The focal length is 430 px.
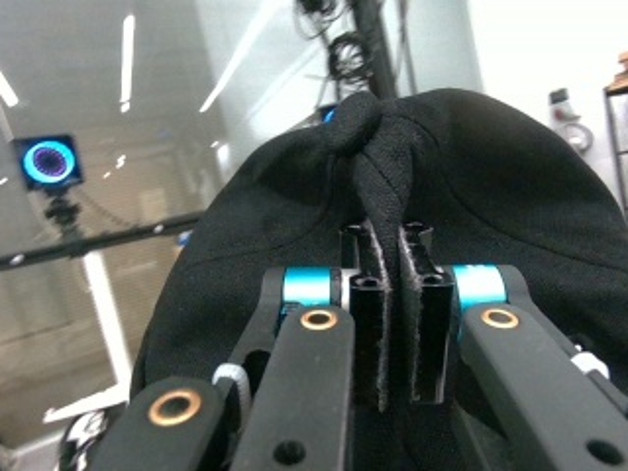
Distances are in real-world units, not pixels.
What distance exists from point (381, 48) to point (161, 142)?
4.925 ft

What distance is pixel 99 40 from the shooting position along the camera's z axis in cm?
226.8

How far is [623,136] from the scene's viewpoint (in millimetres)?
2868

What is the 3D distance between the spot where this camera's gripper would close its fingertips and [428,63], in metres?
3.701

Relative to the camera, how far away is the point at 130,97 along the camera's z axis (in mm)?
2374

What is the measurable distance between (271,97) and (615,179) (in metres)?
2.456

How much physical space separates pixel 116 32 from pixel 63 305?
1482mm

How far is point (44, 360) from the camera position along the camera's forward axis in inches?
91.52

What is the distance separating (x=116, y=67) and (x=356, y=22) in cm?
148.6

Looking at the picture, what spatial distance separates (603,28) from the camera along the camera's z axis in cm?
277.6

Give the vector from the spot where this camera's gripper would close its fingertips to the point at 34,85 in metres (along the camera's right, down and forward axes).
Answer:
(-1.395, -0.750, 2.063)

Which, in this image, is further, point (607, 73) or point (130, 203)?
point (607, 73)

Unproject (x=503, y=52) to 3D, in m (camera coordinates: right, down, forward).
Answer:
(1.566, -1.517, 3.418)

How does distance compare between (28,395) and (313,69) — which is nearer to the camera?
(28,395)

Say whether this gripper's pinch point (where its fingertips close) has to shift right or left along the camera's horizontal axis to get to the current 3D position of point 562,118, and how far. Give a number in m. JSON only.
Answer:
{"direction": "right", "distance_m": 1.886}

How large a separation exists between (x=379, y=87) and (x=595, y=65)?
234.3cm

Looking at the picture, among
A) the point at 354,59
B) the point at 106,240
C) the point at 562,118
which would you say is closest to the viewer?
the point at 106,240

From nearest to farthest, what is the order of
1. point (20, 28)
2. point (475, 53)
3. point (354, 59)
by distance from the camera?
point (354, 59) → point (20, 28) → point (475, 53)

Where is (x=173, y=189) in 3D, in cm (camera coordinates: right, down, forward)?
(-81.1, -26.9, 252.8)

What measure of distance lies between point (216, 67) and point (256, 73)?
0.764ft

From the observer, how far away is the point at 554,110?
10.411 ft

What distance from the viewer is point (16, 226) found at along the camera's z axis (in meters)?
2.168

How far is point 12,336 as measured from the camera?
2266 mm

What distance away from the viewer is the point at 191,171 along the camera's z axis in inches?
100.47

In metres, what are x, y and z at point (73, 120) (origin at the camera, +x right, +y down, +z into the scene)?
(-1.245, -0.597, 2.275)

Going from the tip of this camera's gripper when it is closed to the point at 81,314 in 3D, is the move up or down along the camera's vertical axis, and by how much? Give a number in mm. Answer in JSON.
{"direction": "down", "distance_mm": 428}

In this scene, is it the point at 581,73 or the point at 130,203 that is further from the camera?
the point at 581,73
